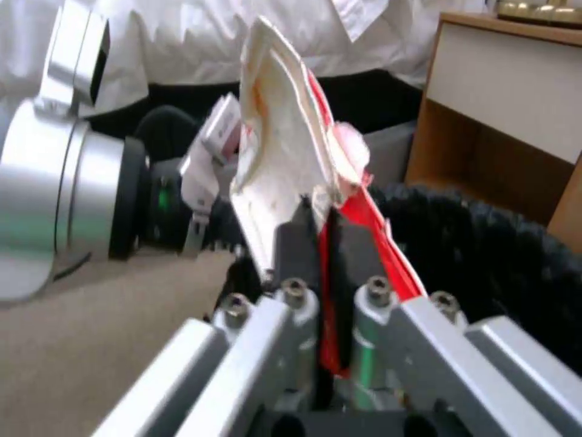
> Give the depth of the spot at (401,78) relative to the camera. Report lengths in centimeters.
85.9 cm
> How much distance lies between the spot at (401,78) and the spot at (379,289), point to point? Report lengths in centimeters.
88.7 cm
> Based on this photo, what's the distance between the spot at (256,79) and the spot at (304,123)? Report lengths in centimeters.
4.1 cm
